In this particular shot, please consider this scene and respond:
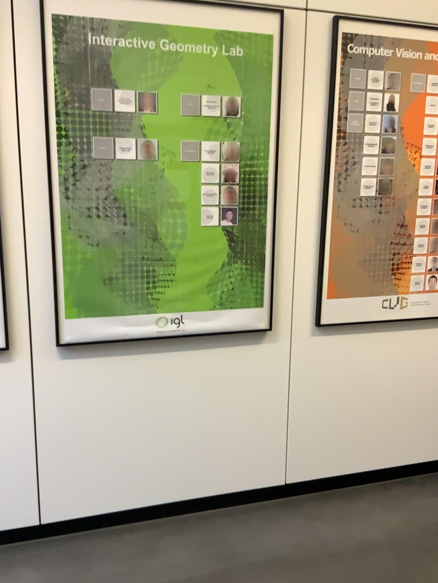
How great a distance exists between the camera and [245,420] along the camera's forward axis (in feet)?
8.38

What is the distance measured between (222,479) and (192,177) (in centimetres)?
136

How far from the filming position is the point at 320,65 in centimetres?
235

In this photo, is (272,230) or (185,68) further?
(272,230)

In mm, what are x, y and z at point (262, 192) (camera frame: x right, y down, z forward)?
(177, -406, 2349)

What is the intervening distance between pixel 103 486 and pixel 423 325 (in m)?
1.67

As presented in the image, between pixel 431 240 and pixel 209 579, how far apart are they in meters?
1.76

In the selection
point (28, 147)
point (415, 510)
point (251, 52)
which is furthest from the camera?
point (415, 510)

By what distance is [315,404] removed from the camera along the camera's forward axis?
266 cm

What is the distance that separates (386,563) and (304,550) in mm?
319

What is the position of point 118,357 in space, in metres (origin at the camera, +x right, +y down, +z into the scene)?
(-0.41, 0.27, 2.30)

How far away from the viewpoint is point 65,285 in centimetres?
216

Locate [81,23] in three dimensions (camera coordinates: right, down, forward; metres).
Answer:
(-0.49, -0.95, 2.01)

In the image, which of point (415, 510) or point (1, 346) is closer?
point (1, 346)

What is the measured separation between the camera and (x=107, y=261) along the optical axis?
2.19 meters

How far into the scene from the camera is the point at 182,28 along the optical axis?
6.98ft

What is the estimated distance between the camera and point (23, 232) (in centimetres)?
209

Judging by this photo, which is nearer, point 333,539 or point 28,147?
point 28,147

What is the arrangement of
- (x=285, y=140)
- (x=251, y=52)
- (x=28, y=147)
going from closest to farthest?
(x=28, y=147), (x=251, y=52), (x=285, y=140)

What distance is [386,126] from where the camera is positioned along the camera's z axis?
2.48 metres

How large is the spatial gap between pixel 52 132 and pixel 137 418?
3.91 feet

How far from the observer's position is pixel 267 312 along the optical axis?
2.47 m

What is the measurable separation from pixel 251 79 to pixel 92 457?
1.67 metres
